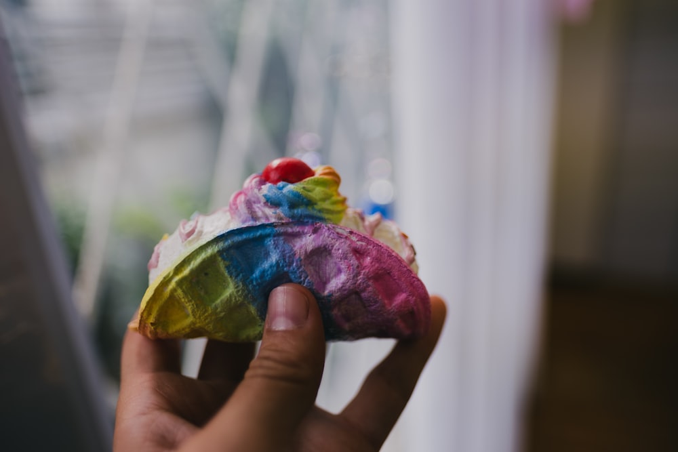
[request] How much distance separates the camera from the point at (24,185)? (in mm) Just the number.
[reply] 216
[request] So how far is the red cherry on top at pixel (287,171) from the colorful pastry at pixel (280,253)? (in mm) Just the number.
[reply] 27
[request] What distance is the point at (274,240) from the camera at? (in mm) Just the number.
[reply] 183
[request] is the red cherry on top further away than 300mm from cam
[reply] No
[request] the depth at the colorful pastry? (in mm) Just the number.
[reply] 184
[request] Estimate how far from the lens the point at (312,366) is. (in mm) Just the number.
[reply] 183
